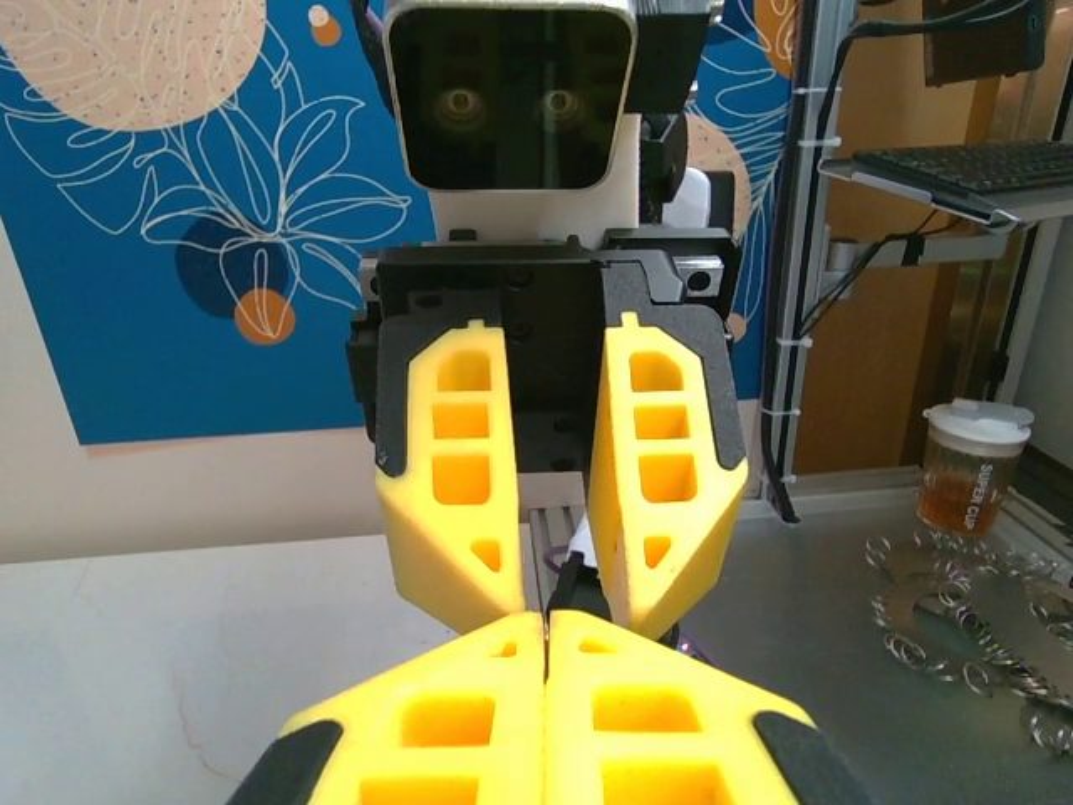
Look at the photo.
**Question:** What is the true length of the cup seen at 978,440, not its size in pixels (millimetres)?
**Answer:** 143 millimetres

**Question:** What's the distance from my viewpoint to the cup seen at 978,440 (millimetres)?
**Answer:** 665 millimetres

